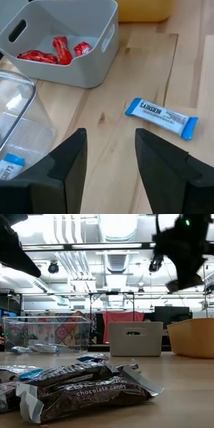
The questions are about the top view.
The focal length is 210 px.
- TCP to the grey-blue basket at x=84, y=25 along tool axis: 33.7 centimetres
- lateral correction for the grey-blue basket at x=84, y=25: left by 2.7 centimetres
